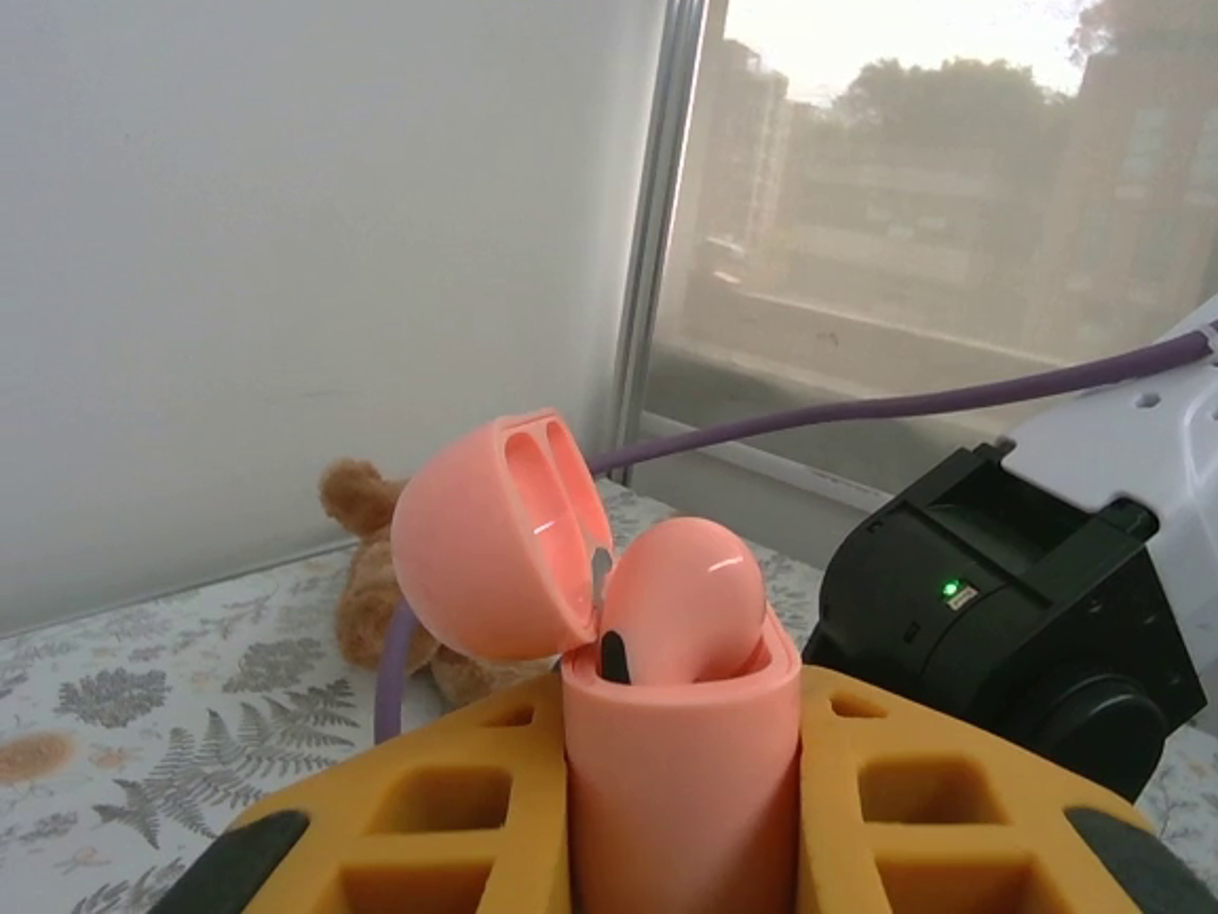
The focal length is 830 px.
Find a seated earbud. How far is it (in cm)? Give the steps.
Pixel: (682, 608)
Endpoints: (602, 601), (765, 601)
Span in pixels = 765 - 602 = 163 px
Physical span ≈ 1.4 cm
Depth = focal length * physical span / span in pixels = 830 * 1.4 / 163 = 7.1 cm
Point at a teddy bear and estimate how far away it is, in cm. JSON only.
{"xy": [359, 497], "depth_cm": 59.1}
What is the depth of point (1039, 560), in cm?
19.4
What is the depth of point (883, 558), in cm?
22.4
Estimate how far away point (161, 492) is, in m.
0.66
